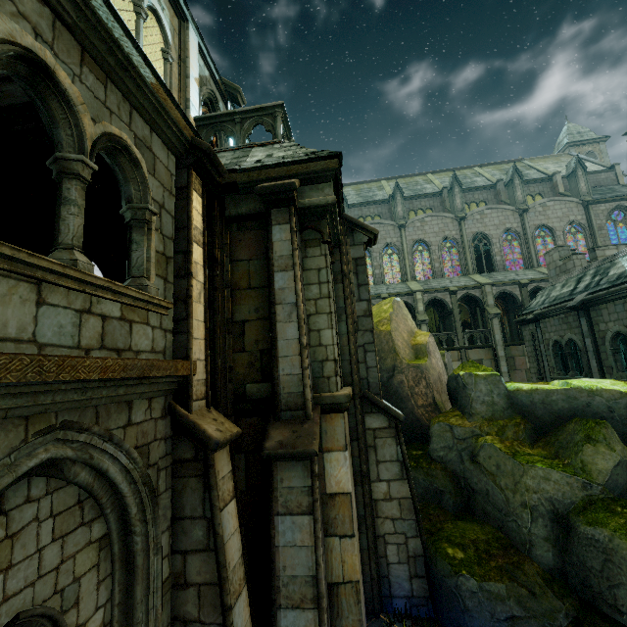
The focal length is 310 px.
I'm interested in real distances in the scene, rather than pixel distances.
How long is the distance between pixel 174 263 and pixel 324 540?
482 cm

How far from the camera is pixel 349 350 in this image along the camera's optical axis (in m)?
6.89

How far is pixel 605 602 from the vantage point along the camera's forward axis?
4.91 meters

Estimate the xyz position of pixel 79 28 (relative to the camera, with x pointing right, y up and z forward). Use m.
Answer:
(-2.24, 2.73, 3.01)

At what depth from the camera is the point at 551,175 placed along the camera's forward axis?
35375 mm

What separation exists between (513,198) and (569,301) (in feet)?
73.3

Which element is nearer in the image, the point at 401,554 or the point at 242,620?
the point at 242,620

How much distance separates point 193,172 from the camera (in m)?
4.94

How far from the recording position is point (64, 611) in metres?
2.76

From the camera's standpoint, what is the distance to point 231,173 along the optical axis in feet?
19.2

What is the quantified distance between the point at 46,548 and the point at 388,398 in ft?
28.1

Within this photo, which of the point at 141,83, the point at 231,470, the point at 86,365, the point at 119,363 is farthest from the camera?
the point at 231,470

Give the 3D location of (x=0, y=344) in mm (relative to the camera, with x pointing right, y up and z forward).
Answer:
(-2178, -215, 2182)

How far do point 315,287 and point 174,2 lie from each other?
805 centimetres

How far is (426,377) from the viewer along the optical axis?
9.56 metres

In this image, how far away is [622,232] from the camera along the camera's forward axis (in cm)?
3422

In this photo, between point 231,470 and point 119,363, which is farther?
point 231,470

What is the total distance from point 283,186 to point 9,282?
3960 millimetres

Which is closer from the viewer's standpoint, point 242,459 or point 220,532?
point 220,532

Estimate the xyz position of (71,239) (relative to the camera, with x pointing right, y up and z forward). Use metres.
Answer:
(-2.30, 0.70, 2.97)

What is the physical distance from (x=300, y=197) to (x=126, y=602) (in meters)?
6.06

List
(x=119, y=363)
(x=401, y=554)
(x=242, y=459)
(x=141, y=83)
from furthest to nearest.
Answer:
(x=401, y=554) > (x=242, y=459) > (x=141, y=83) > (x=119, y=363)

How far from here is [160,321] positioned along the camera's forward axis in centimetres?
407
